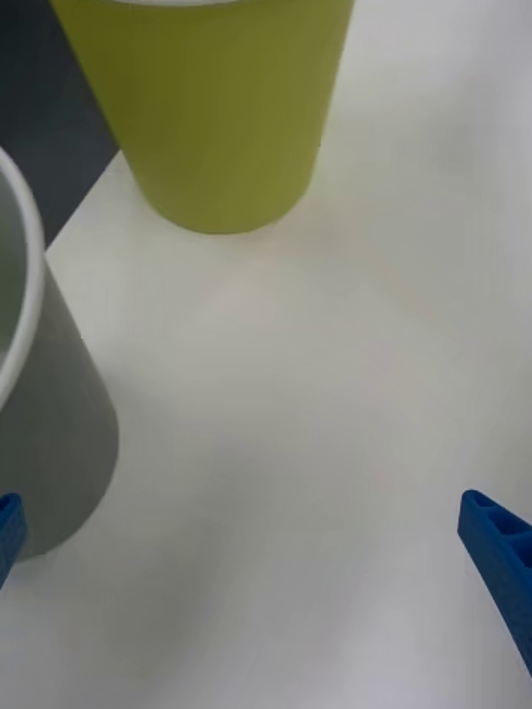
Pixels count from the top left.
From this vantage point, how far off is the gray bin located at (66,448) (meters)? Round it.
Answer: The gray bin located at (66,448) sits about 0.29 meters away.
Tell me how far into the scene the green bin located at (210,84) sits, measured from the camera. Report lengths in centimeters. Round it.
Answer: About 32 centimeters.
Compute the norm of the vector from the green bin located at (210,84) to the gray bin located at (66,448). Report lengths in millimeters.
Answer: They're about 211 millimeters apart.
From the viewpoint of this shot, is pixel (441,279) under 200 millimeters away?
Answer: No.
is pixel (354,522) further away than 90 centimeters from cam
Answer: No.
